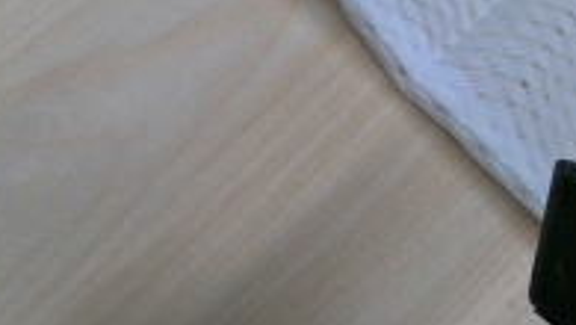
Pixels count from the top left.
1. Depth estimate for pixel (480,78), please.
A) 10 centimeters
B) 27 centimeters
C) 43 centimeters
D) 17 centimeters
D)
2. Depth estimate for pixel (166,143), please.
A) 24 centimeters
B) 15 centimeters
B)
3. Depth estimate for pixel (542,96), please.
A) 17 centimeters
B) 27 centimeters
A)
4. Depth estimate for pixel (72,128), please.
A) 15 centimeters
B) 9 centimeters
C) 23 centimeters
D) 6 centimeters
A)
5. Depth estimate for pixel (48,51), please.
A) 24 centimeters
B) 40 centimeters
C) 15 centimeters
C)
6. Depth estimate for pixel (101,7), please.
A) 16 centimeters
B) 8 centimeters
A)
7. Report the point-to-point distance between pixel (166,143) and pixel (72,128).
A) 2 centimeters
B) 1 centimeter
A)
